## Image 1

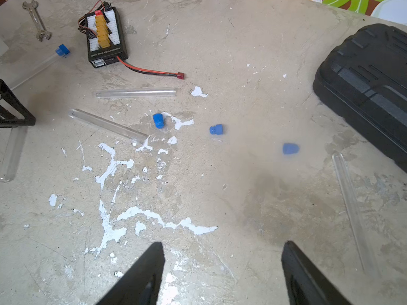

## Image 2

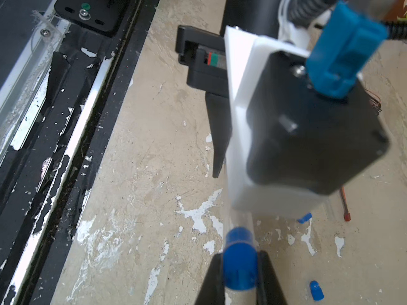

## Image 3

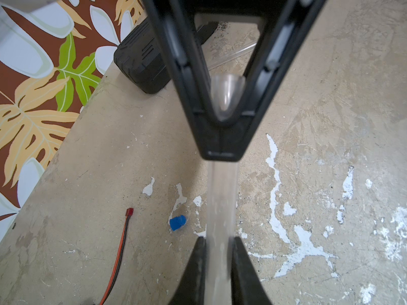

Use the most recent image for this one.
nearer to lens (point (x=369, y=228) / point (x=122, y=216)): Point (x=369, y=228)
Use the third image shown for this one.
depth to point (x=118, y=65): 38.9 centimeters
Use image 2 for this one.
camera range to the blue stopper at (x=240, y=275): 8.4 centimeters
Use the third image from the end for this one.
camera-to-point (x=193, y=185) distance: 26.9 centimeters
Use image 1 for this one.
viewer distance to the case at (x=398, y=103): 20.1 centimeters
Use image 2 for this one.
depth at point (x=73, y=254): 25.4 centimeters
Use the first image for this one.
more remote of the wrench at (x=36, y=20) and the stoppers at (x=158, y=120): The wrench
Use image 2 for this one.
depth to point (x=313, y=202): 6.4 centimeters
